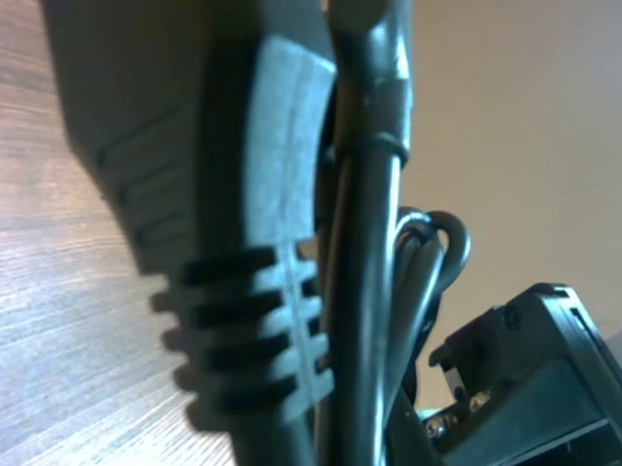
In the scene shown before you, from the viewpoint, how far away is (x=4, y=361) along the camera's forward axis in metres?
0.303

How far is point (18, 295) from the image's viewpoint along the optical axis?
318mm

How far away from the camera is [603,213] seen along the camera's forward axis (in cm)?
69.7

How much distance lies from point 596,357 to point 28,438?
1.104ft

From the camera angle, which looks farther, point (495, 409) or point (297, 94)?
point (495, 409)

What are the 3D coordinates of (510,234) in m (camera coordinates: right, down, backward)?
(0.347, 0.002, -0.756)

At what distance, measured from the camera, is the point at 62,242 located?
352mm

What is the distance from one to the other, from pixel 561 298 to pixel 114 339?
13.66 inches

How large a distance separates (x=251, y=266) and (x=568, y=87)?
2.654 ft

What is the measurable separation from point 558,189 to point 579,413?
709mm

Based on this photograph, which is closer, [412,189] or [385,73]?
[385,73]

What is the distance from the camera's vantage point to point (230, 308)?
0.154 ft

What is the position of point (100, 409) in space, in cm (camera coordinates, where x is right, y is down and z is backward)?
(-15.9, 13.4, -36.0)

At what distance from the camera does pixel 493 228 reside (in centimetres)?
76.6

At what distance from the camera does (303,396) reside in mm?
50

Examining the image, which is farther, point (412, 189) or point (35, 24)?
point (412, 189)

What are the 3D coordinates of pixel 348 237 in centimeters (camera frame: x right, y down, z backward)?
(0.5, 0.1, -6.6)

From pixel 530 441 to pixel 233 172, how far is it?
0.346ft

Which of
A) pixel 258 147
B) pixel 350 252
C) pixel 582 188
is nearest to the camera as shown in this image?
pixel 258 147

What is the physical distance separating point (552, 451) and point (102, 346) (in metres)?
0.343

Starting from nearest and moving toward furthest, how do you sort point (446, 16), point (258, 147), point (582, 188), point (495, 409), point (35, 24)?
point (258, 147)
point (495, 409)
point (35, 24)
point (582, 188)
point (446, 16)

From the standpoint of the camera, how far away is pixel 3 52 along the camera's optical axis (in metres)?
0.334

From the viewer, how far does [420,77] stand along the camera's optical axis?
0.779m
